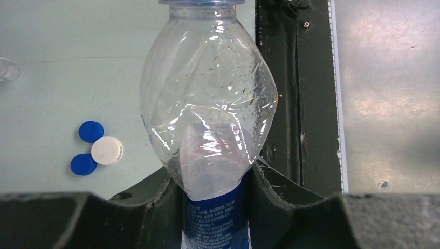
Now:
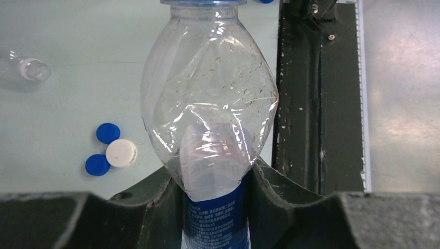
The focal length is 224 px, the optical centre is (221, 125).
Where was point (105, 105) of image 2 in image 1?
[85, 102]
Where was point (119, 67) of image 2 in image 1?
[96, 62]
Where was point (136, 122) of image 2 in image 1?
[119, 118]
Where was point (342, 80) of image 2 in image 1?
[317, 66]
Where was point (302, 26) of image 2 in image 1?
[278, 14]
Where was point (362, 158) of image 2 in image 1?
[338, 138]
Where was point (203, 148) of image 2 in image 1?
moved
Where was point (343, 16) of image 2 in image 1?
[316, 3]
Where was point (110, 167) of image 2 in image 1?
[97, 165]
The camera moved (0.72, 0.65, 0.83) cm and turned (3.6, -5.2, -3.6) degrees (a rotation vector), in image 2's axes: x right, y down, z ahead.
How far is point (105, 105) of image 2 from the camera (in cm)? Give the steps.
Match in image 1: (85, 102)
Lens distortion: small
With the camera's turn undone = (85, 102) rotated by (-3.6, 5.2, 3.6) degrees = (113, 110)
Parallax in x = 113 - 105 = 8 px, too small to triangulate
Estimated depth ≈ 33.5 cm
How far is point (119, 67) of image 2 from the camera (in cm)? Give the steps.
Match in image 1: (96, 62)
Lens distortion: small
With the camera's turn undone = (96, 62) rotated by (-3.6, 5.2, 3.6) degrees = (127, 73)
Parallax in x = 127 - 119 = 8 px, too small to triangulate
Estimated depth ≈ 35.0 cm
